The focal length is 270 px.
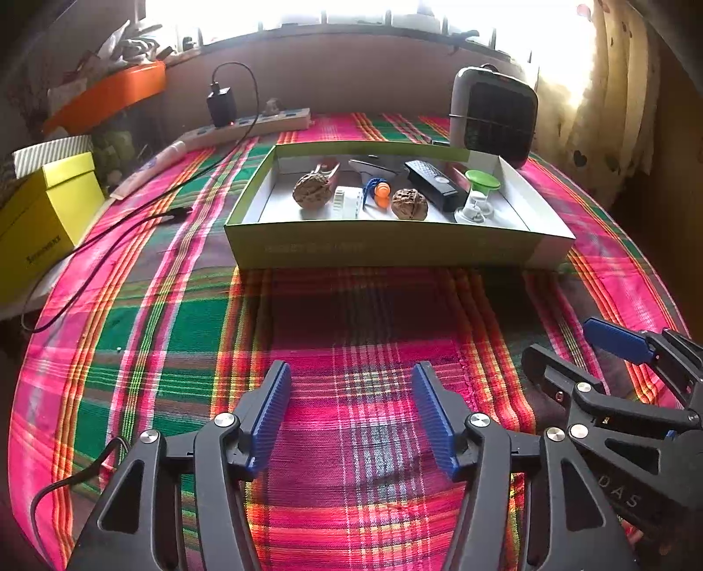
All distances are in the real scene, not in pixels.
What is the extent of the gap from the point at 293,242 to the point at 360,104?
525 millimetres

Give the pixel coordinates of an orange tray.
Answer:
(105,99)

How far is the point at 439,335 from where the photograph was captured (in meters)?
0.139

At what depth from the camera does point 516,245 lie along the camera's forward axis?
152 millimetres

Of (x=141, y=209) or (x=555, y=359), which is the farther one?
(x=141, y=209)

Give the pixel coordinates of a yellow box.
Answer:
(34, 229)

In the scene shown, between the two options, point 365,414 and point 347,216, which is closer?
point 365,414

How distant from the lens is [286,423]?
0.360ft

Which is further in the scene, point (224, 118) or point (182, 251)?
point (224, 118)

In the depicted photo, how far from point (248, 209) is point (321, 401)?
138mm

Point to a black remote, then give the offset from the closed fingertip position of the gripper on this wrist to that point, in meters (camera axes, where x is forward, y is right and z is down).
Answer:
(428, 182), offset (0.074, 0.064, -0.131)

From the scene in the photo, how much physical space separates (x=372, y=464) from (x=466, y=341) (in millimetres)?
80

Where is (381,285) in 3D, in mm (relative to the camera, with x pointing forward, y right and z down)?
(161, 18, -8)

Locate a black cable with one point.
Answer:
[110, 245]

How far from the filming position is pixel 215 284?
0.162 meters

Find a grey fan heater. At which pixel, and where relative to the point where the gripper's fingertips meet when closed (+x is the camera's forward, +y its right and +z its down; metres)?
(494, 117), offset (0.110, 0.173, -0.255)

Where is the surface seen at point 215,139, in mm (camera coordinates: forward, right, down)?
(365, -236, -275)

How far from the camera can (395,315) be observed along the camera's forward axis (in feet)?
0.484

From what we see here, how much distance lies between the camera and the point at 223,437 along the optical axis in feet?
0.216

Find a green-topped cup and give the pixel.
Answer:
(481, 182)

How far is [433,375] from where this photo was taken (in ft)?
0.330

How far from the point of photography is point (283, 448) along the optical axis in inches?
4.03

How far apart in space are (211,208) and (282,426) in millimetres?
209
